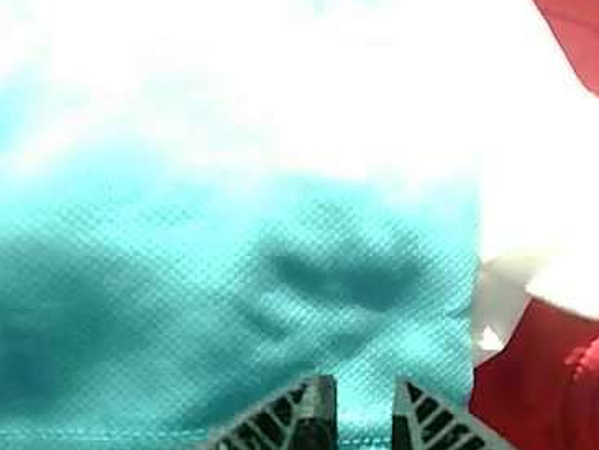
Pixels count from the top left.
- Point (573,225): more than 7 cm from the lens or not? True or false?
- true
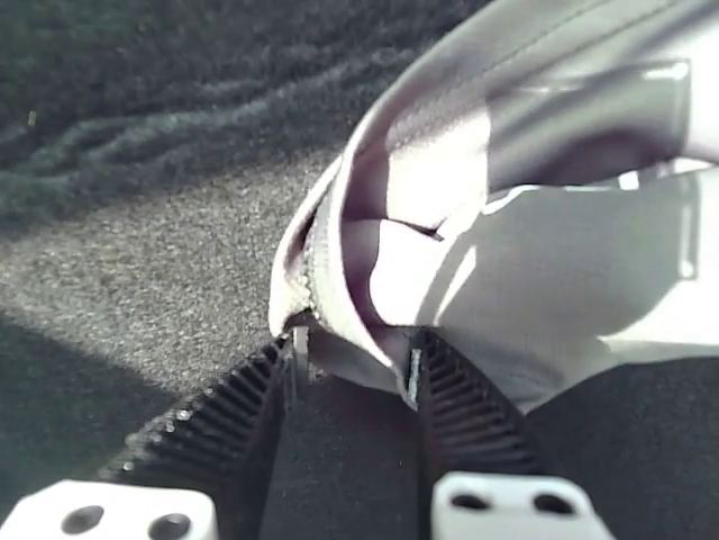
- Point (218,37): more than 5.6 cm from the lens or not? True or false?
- true
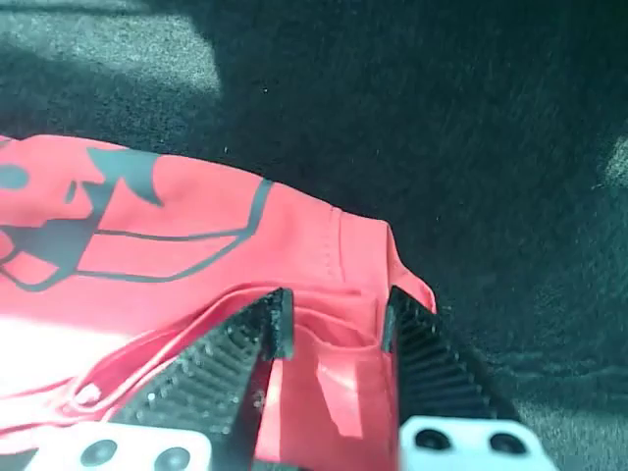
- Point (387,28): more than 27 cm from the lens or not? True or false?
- false
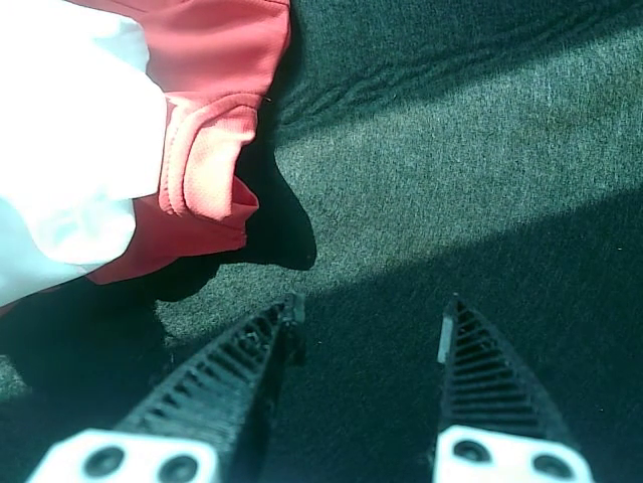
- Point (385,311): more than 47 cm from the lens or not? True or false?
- false
